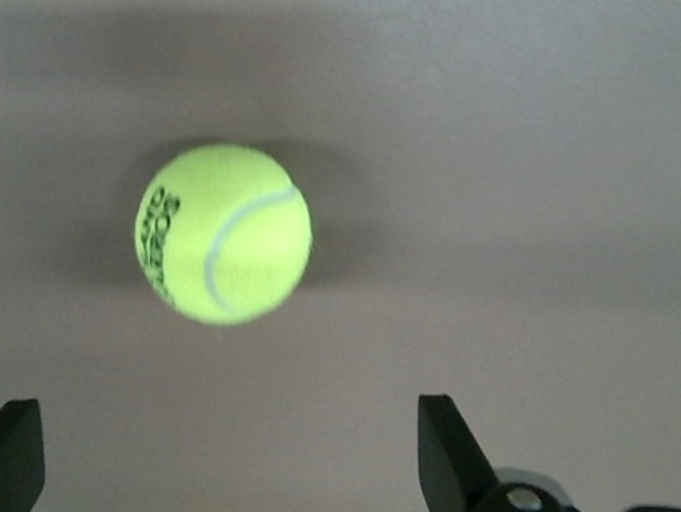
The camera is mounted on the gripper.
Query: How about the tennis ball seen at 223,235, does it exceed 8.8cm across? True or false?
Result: False.
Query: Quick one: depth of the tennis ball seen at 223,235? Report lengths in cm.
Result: 21.0cm, roughly.
